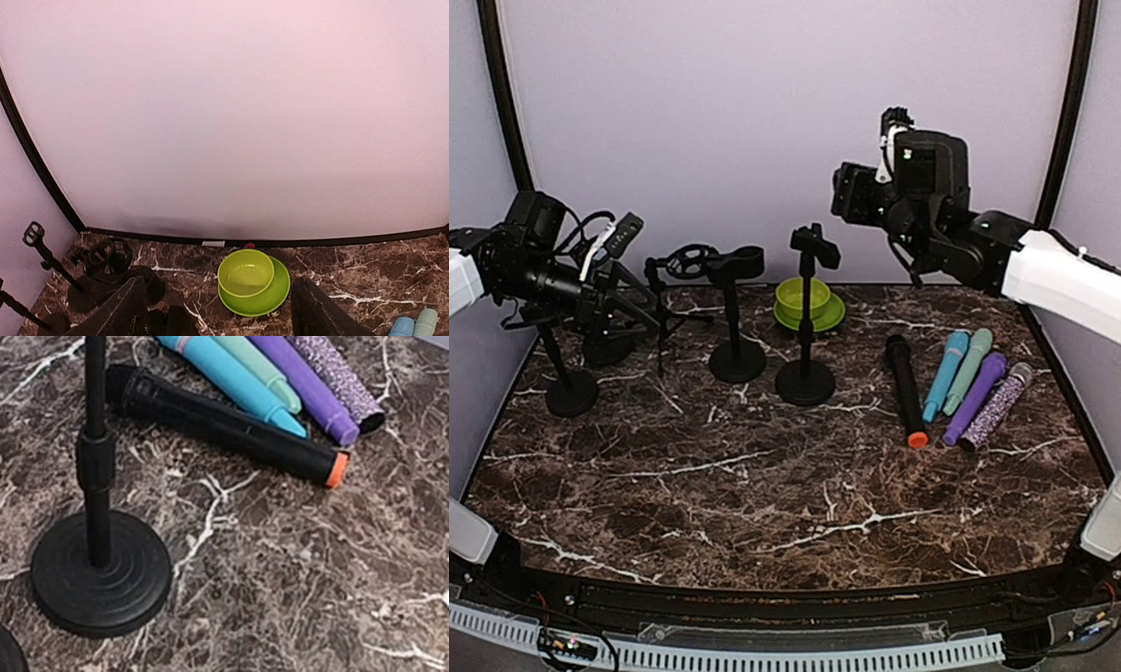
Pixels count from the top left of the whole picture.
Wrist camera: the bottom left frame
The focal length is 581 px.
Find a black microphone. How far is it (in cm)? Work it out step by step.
Position in the image: (225, 426)
Edges: (216, 444), (231, 406)
Apparent span = sqrt((231 - 216)^2 + (444 - 406)^2) = 41 px
Physical span ≈ 3.7 cm
Depth = focal length * physical span / apparent span = 581 * 3.7 / 41 = 52.4 cm
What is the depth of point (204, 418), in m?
0.517
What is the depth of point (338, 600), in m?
0.466
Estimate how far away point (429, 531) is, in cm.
53.7
